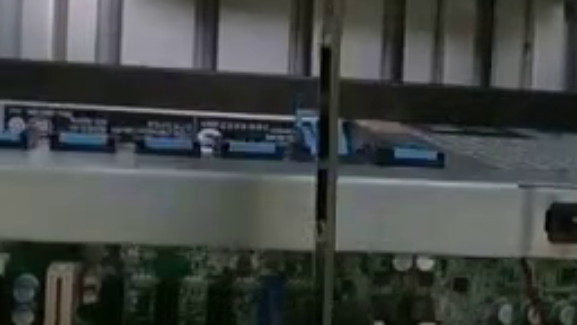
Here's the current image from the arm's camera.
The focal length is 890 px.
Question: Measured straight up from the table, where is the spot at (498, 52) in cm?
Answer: 0.0

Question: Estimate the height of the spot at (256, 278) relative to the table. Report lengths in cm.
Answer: 1.8

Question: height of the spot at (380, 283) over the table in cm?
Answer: 2.0

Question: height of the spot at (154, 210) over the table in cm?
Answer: 16.9

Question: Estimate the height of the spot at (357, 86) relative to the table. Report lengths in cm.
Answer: 1.5

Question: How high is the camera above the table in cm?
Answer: 36.1

